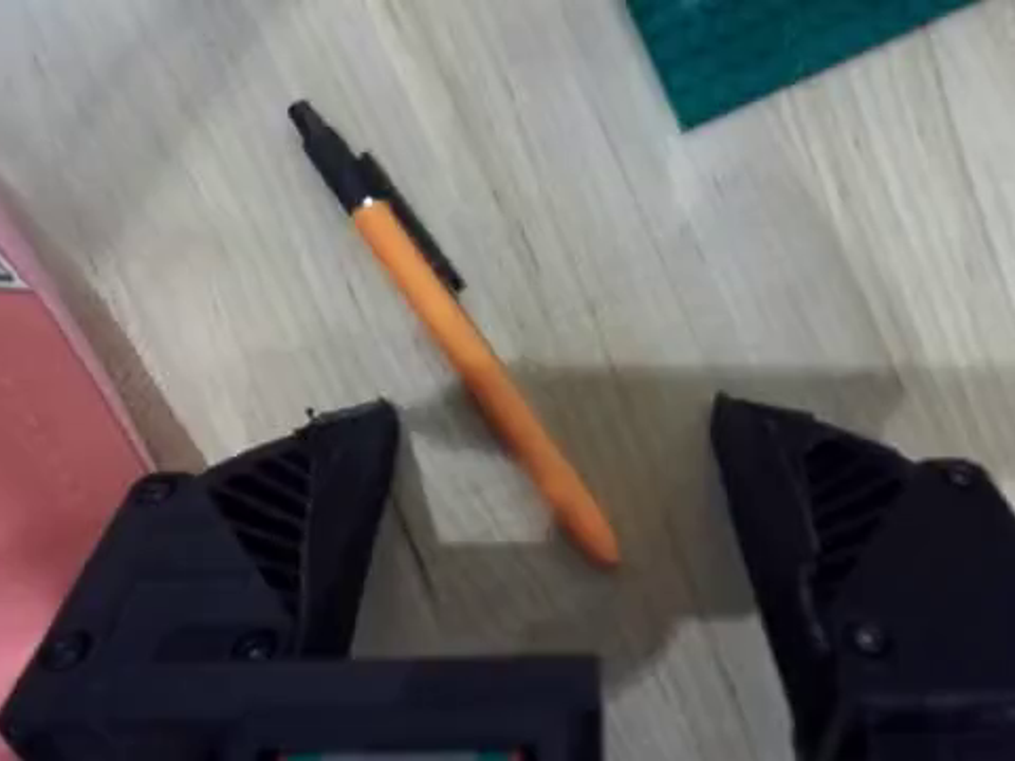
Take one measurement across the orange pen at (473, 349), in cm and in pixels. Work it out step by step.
Actual span ≈ 14.9 cm
Edges: (305, 100), (617, 563)
Span in the image = √((617 − 305)² + (563 − 100)²) = 558 px
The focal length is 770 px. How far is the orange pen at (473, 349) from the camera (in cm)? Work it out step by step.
Depth = focal length × actual span ÷ span in the image = 770 × 14.9 ÷ 558 = 20.6 cm
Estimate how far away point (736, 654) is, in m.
0.207
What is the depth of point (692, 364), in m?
0.209
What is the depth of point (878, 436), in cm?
20.7
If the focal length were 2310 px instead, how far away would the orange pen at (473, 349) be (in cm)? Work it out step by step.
Depth = focal length × actual span ÷ span in the image = 2310 × 14.9 ÷ 558 = 61.7 cm
